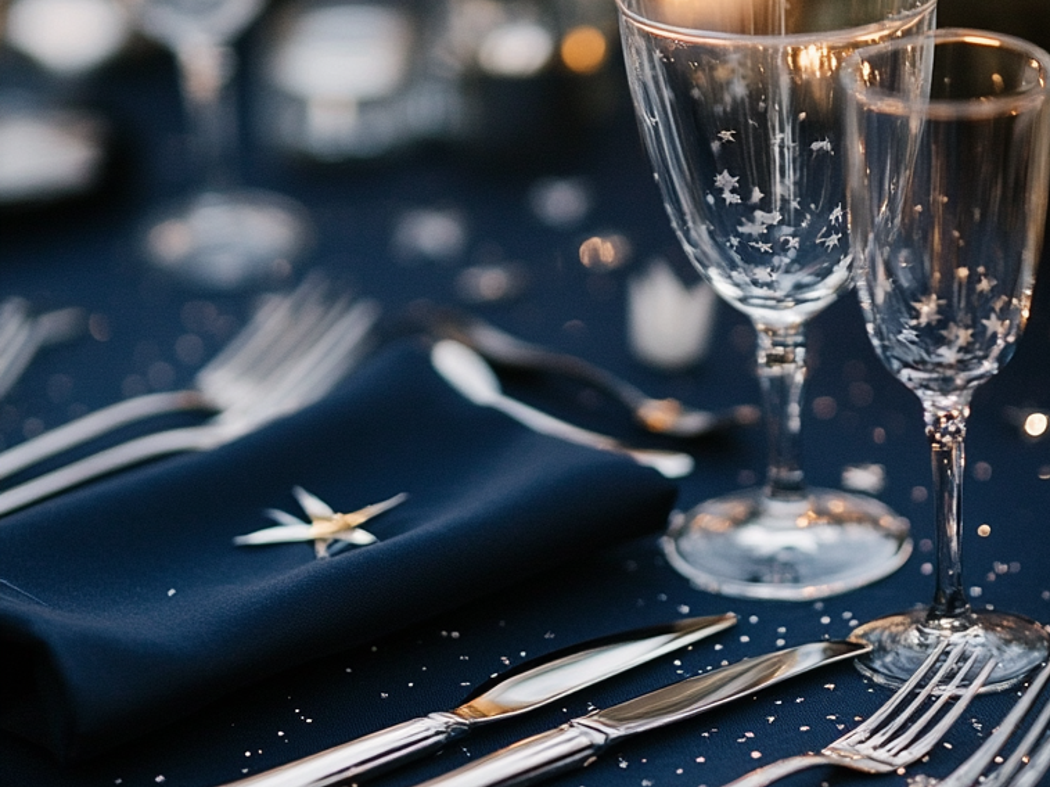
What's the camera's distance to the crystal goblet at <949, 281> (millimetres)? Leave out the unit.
717
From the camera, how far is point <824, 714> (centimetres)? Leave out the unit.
72.9
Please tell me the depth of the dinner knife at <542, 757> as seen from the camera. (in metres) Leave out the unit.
0.705
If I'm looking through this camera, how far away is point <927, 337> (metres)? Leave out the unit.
0.727
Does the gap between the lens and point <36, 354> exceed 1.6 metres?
No.
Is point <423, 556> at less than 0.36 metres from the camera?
No.
